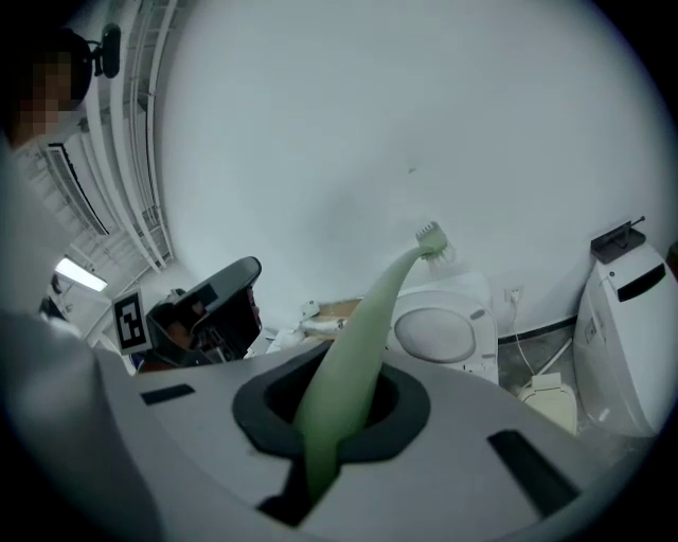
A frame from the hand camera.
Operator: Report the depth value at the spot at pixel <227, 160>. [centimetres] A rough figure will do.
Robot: Around 61 cm.
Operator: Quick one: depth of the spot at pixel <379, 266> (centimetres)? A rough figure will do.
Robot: Around 65 cm.
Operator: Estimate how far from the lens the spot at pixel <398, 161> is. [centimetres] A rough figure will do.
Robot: Around 39 cm.
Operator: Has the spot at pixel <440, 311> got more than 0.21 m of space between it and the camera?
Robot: Yes.
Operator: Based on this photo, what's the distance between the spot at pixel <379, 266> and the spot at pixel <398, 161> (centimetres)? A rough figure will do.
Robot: Around 39 cm.
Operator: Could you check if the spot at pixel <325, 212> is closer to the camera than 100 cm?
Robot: Yes.
